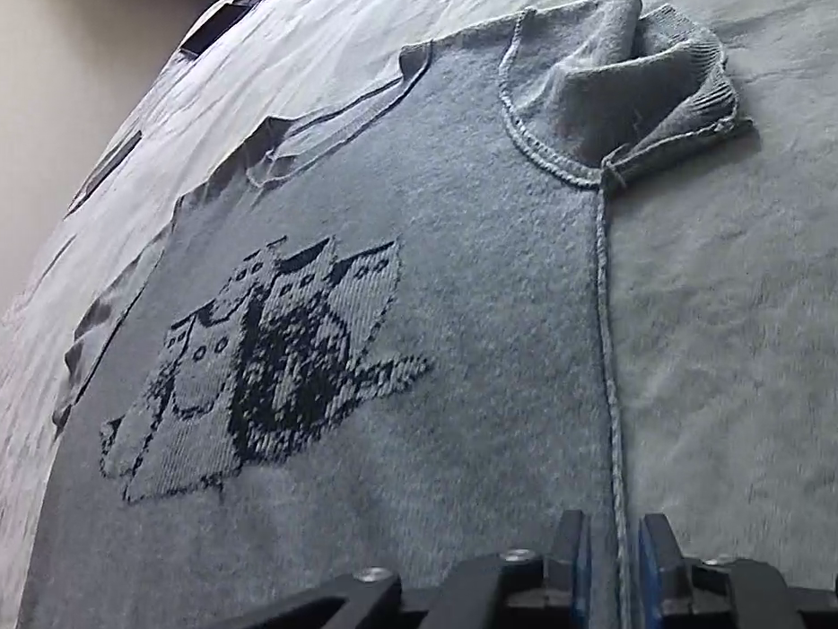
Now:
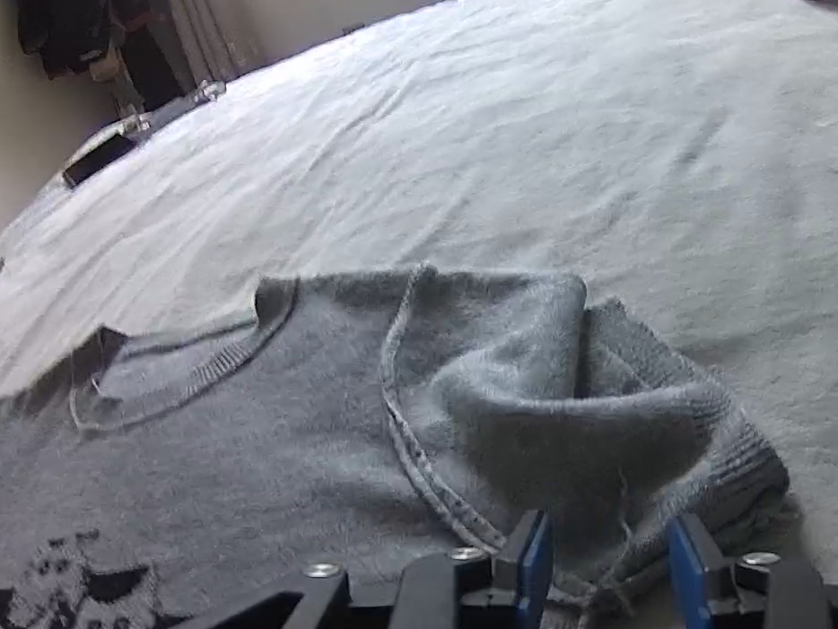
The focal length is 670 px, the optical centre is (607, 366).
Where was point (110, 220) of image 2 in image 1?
[246, 63]
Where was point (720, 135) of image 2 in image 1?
out of view
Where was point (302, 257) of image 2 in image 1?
[433, 34]
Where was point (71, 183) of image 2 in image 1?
[192, 55]
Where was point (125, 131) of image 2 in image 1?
[234, 0]
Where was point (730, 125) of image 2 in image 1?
out of view
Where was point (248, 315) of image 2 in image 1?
[394, 77]
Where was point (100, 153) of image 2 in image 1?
[214, 24]
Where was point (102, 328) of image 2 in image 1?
[269, 119]
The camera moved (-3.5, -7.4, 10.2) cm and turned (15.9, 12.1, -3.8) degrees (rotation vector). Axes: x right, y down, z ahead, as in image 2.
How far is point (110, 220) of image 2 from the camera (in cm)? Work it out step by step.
In image 1: (246, 63)
Lens distortion: too large to triangulate
Estimated depth ≈ 66.0 cm
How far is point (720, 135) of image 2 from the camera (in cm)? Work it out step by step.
In image 1: out of view, so can't triangulate
Estimated depth ≈ 39.5 cm
